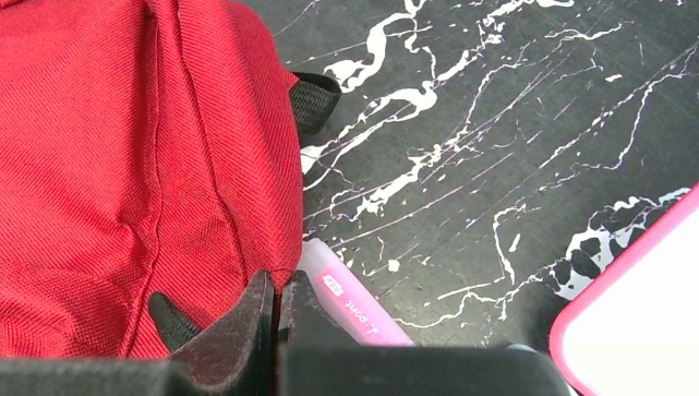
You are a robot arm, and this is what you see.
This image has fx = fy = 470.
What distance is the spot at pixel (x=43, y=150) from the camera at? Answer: 8.5 in from the camera.
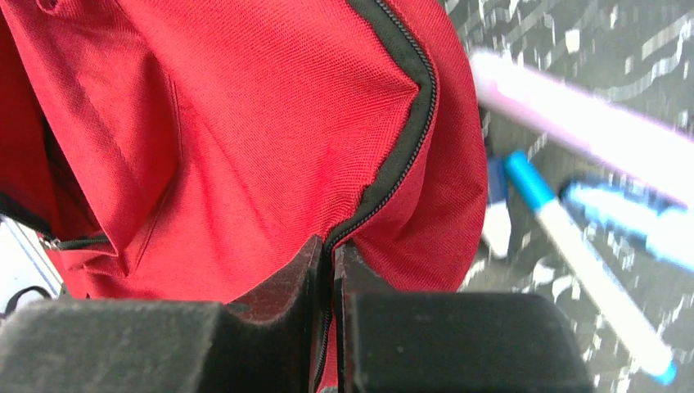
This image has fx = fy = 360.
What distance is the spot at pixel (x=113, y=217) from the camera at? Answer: 7.9 in from the camera.
